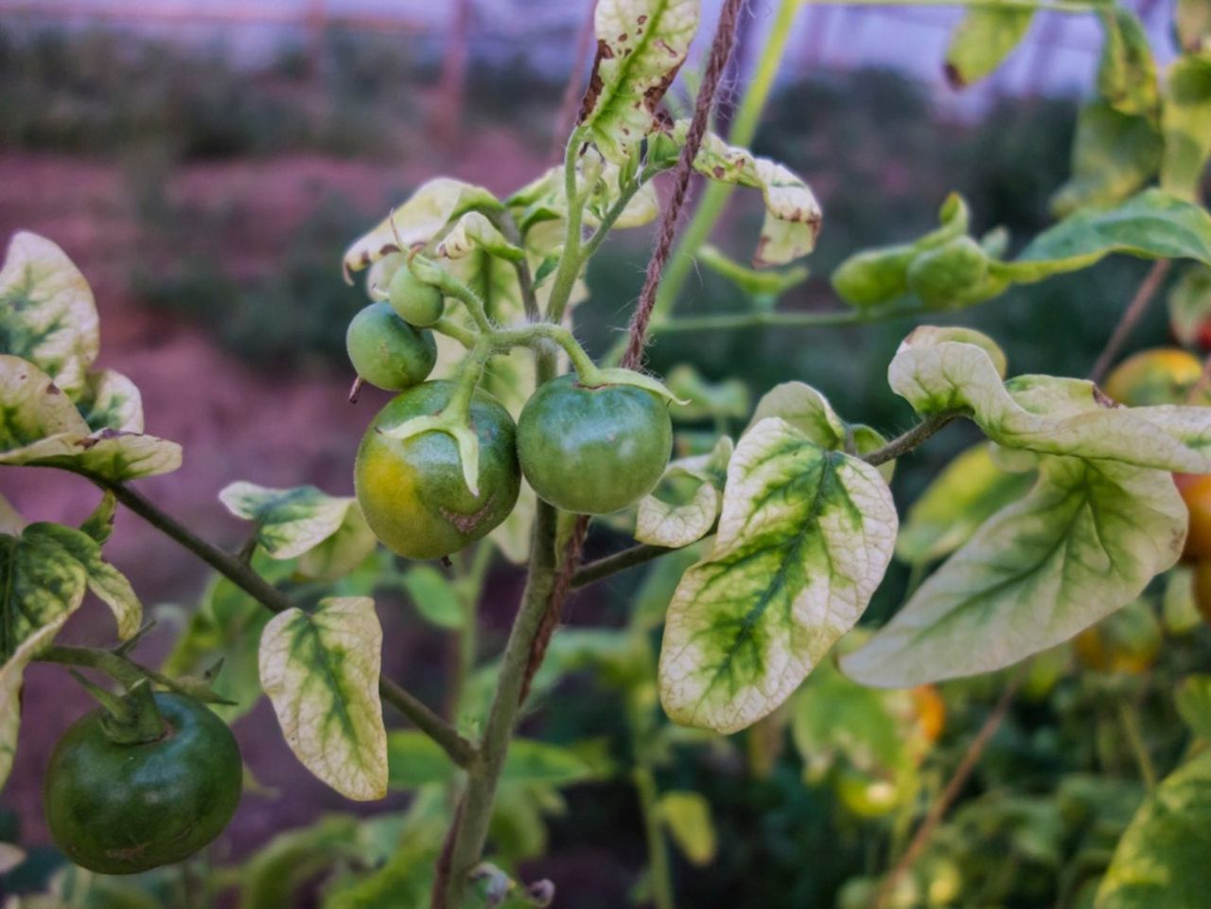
Say how far the tomato calyx at x=130, y=714 is from the green leaf at x=1033, y=574. In inches, please. Roughly is fine.
10 inches
What depth does the camera see the tomato calyx at x=130, y=714 at (inches)? Roughly is fine.
16 inches
Give the depth of the hairy stem at x=282, y=605 relative to the camera. In inches, please. Roughly is fine.
16 inches
For the green leaf at x=1033, y=574 and the small green tomato at x=389, y=349, how much farther from the camera is the first (inches)? Roughly is fine.
3 inches
Find the depth of the green tomato at x=143, y=791. In inches, please. Roughly is fine.
15 inches
Camera-to-spot at pixel x=642, y=425 range (inches)? Roughly is fine.
14 inches
